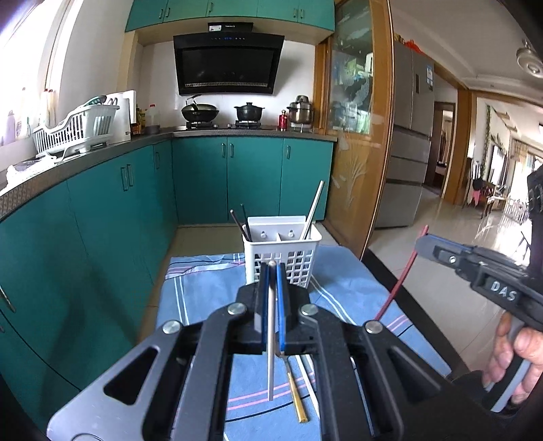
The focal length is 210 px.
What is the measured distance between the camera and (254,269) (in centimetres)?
38.5

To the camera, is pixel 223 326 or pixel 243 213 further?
pixel 243 213

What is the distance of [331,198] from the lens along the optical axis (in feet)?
5.754

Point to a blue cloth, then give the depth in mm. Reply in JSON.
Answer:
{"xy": [210, 292], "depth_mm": 437}

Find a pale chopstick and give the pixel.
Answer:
(270, 339)

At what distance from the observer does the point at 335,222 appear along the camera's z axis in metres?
1.682

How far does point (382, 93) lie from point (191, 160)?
1386mm

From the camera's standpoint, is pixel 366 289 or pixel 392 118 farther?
pixel 392 118

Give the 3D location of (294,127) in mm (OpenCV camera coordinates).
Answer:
(220, -864, 1907)

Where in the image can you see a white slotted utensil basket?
(284, 259)

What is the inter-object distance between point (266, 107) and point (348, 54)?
3.084 ft

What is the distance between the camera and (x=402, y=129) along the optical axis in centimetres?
143.5

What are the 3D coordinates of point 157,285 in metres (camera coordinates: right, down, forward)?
(-0.639, 0.393, 1.003)

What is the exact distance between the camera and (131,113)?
751 millimetres

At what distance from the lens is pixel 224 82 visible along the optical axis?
1.595m

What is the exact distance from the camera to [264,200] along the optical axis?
1691mm

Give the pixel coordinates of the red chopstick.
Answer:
(404, 271)

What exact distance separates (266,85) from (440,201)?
3.652 metres

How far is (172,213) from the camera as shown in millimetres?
1450

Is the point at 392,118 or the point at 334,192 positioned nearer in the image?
the point at 392,118

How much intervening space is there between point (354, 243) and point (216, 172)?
1.137 meters
